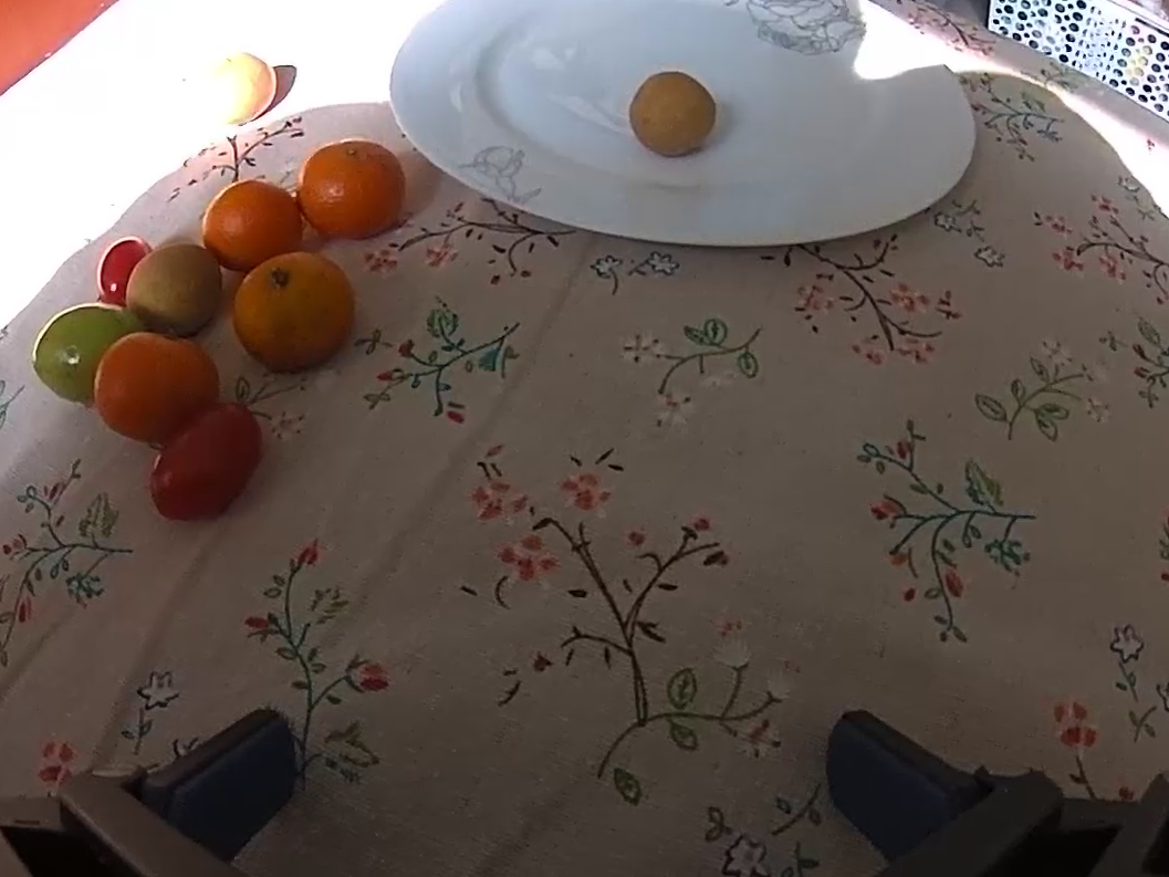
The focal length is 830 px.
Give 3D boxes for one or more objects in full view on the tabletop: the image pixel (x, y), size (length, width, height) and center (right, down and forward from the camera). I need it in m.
- red cherry tomato: [199, 472], [0.029, 0.016, 0.016], [-0.085, 0.006, 0.176] m

